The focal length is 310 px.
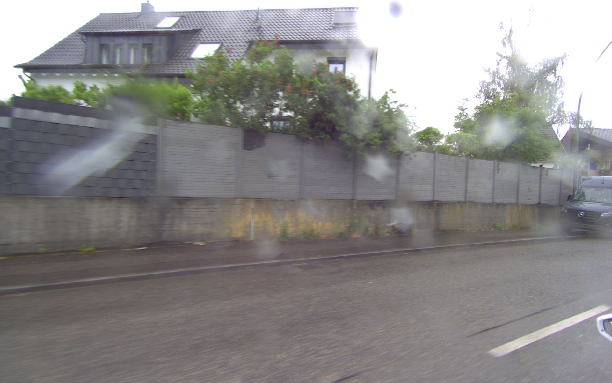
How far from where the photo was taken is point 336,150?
9.71 meters

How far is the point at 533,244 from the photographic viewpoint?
10432 mm

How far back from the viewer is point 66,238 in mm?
6392

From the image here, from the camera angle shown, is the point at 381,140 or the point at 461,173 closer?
the point at 381,140

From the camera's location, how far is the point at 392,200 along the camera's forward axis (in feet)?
35.9

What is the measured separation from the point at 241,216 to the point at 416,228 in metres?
6.57

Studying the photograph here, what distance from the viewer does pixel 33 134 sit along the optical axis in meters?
6.18

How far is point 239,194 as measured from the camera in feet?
27.2

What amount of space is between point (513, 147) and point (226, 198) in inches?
542

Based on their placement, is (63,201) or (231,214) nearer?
(63,201)

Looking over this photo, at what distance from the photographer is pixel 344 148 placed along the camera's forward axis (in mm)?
9683

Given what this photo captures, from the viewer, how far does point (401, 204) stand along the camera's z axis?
36.2 ft

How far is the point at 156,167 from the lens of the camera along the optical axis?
23.8 ft

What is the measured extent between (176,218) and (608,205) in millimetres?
16446

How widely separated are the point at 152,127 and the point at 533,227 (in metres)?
16.0

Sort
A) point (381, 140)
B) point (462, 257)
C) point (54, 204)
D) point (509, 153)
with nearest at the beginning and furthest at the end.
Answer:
point (54, 204) → point (462, 257) → point (381, 140) → point (509, 153)

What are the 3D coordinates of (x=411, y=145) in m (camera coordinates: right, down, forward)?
(3.45, -1.54, 10.44)

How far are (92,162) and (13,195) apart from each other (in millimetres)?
1443

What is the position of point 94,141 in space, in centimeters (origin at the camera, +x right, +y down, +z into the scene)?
(-455, -106, 667)

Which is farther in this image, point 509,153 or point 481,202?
point 509,153

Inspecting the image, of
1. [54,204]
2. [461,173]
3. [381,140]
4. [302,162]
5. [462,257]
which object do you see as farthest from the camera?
[461,173]

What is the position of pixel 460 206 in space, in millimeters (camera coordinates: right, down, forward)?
(6175, 512, 12704)

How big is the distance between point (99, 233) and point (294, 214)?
4657mm
